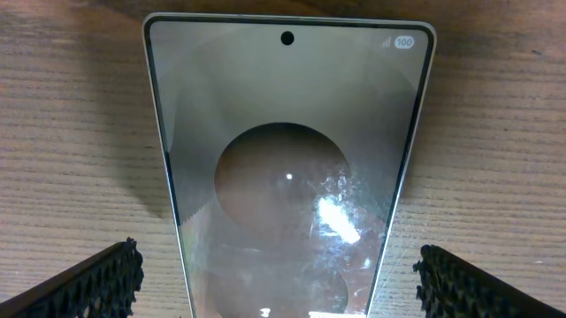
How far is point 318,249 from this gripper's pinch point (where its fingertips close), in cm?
2.1

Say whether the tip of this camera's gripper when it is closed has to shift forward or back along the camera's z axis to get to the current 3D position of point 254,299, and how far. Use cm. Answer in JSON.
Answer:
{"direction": "forward", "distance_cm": 3.0}

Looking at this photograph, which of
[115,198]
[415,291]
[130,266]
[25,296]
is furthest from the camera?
[415,291]

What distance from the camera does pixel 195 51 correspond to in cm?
7.9

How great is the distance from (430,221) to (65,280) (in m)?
0.119

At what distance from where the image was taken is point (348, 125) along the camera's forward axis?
0.088 m

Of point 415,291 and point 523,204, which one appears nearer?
point 523,204

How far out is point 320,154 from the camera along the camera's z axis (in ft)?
0.303

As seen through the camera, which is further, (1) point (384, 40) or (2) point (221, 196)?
(2) point (221, 196)

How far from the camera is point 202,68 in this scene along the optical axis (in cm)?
8.1

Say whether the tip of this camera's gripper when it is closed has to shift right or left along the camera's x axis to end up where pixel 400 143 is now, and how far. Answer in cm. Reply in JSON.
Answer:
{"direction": "right", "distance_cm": 3.7}

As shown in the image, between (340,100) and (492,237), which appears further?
(492,237)

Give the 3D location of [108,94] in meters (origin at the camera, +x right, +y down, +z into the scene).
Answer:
(-0.057, -0.021, 0.092)

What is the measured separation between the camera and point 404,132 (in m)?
0.089

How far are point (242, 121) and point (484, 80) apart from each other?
77 millimetres

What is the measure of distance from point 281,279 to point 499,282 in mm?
76

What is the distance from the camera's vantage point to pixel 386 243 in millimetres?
111

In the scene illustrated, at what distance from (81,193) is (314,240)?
90mm

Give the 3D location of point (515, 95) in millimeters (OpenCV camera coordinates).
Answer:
(74, -20, 92)

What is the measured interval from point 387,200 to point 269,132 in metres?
0.048

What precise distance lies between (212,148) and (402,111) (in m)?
0.060

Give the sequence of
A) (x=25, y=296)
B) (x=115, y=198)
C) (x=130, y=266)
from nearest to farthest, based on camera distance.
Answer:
1. (x=25, y=296)
2. (x=130, y=266)
3. (x=115, y=198)

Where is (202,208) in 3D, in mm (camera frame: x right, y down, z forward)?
(-30, 18, 103)

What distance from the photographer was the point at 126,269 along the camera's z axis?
0.086 metres

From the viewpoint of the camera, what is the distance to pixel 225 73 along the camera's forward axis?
8.2 centimetres

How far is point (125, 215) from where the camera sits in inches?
4.41

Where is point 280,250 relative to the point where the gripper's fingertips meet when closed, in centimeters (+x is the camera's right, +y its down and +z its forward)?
(-0.1, 0.2, 1.6)
